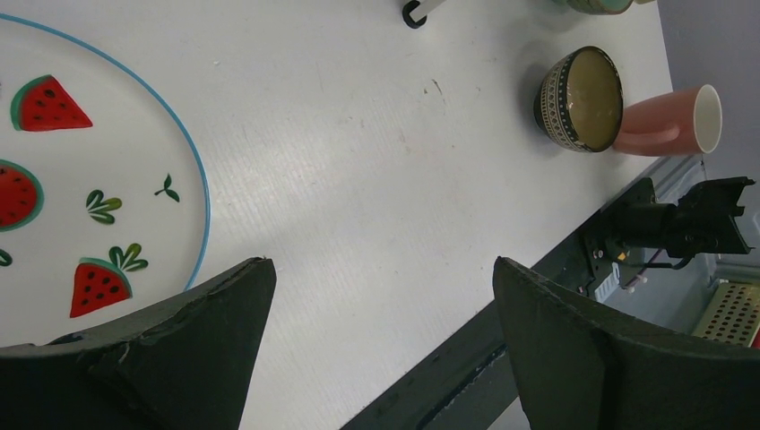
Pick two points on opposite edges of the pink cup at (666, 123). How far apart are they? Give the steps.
True size ≈ 7.8 cm
Edges: (664, 94), (669, 155)
Size in the image = sqrt((669 - 664)^2 + (155 - 94)^2) = 61 px
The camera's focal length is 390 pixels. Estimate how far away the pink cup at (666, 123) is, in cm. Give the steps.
Depth = focal length * true size / size in the image = 390 * 7.8 / 61 = 49.9 cm
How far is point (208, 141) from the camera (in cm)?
27.4
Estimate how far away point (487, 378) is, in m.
0.428
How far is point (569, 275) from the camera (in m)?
0.503
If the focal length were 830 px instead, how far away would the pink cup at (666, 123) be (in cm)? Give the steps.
Depth = focal length * true size / size in the image = 830 * 7.8 / 61 = 106.1 cm
